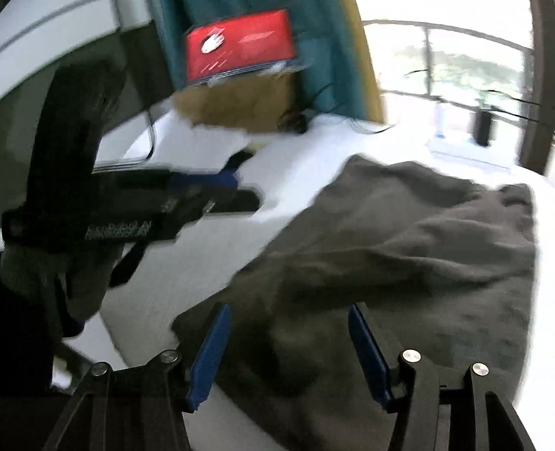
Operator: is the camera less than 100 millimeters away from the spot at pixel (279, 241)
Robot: No
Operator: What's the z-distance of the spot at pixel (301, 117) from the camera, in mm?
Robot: 484 millimeters
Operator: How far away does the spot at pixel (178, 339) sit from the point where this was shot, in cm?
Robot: 18.6 centimeters
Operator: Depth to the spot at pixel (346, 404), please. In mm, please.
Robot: 123 millimeters
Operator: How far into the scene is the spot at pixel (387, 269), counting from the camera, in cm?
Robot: 17.4 centimeters
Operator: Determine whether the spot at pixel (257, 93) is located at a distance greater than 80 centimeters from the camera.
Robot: No
